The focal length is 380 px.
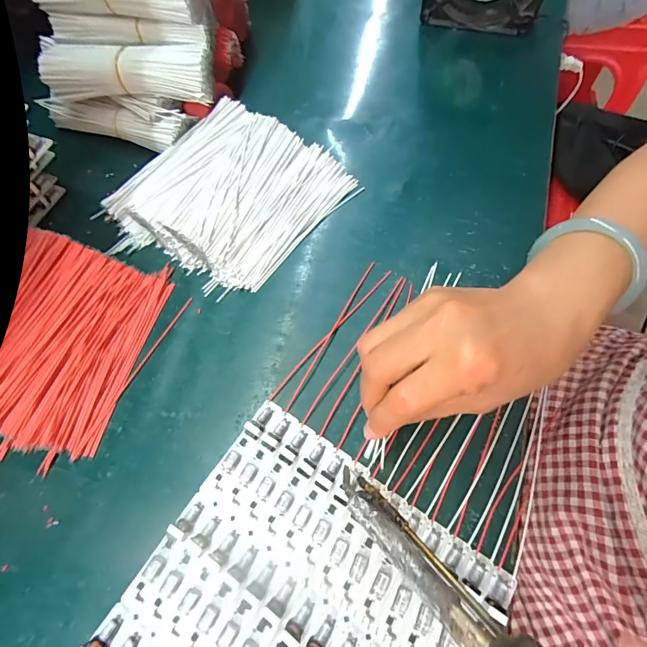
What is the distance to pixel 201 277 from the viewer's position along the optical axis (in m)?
0.325

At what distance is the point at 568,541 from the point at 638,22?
104.5 cm

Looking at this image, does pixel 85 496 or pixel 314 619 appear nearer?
pixel 314 619

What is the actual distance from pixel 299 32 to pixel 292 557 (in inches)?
20.76

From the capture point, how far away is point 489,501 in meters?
0.248

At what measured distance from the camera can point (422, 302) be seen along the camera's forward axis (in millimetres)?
215

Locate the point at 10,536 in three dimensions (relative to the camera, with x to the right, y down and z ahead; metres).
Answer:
(-0.207, 0.141, 0.253)

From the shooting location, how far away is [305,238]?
0.331 metres

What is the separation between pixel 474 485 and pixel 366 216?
0.749 feet

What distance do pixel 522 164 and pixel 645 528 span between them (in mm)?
301

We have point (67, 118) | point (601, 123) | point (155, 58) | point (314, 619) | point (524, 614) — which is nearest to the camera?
point (314, 619)

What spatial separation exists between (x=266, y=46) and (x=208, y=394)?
0.393 metres

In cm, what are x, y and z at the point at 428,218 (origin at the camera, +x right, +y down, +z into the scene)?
(9.2, -9.3, 33.7)

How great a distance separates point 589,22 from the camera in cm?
76.3

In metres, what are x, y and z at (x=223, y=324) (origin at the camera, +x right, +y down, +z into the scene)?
(-0.081, 0.001, 0.308)

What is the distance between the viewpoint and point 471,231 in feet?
1.076

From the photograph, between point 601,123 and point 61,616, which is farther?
point 601,123

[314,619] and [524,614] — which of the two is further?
[524,614]

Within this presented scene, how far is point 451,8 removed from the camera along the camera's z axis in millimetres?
416

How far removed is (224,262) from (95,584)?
0.236m

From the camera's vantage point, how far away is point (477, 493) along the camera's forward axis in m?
0.249

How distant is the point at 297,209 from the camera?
0.337 m

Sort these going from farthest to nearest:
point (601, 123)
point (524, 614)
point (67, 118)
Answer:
point (601, 123)
point (67, 118)
point (524, 614)
